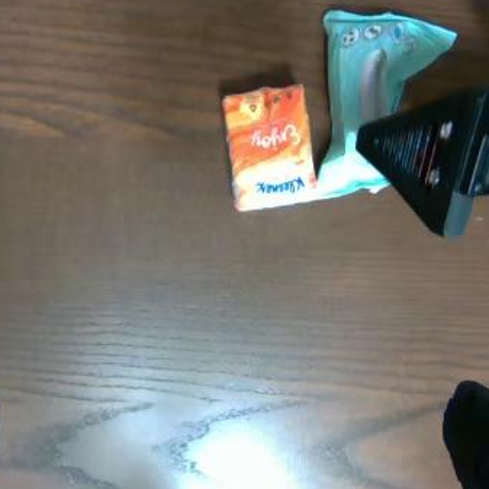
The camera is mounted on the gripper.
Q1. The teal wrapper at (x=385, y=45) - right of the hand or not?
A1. yes

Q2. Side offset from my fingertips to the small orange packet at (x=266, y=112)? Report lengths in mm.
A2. right by 29 millimeters

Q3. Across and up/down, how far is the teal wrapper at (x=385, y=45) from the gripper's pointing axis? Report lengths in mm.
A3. right by 100 millimeters, up by 54 millimeters

